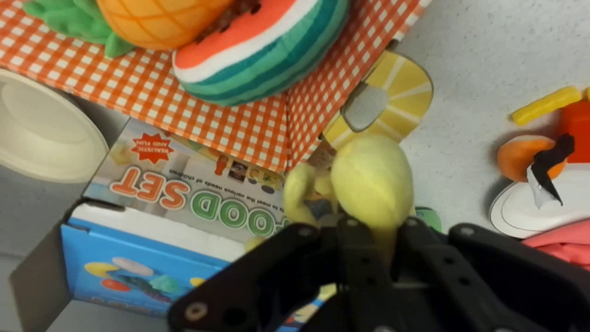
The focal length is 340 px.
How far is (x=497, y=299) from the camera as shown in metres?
0.079

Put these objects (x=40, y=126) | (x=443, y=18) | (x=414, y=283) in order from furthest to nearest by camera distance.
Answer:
(x=40, y=126)
(x=443, y=18)
(x=414, y=283)

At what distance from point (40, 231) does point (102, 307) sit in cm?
13.7

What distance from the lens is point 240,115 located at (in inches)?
10.62

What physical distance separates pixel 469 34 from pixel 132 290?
340mm

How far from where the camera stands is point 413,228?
12.3cm

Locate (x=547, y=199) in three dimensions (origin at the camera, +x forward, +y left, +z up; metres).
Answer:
(0.321, -0.239, -0.031)

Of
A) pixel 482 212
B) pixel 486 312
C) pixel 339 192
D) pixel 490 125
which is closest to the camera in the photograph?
pixel 486 312

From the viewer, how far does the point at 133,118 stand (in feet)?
0.822

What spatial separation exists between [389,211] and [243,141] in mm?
157

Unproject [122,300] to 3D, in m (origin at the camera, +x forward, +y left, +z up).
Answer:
(0.303, 0.155, -0.120)

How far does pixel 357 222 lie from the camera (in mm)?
129

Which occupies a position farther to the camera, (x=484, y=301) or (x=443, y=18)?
(x=443, y=18)

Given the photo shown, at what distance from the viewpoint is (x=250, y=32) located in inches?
7.29

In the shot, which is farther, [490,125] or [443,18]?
[490,125]

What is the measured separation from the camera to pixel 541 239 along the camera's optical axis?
0.434 m

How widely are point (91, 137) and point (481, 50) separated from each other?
38.0 centimetres

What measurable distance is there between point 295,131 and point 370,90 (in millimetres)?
82

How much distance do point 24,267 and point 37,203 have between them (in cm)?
34.1

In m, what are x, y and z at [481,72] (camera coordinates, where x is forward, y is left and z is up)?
(0.296, -0.163, 0.082)

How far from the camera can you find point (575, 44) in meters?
0.273

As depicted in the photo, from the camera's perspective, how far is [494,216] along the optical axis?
1.371 ft

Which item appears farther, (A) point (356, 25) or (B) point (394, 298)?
(A) point (356, 25)
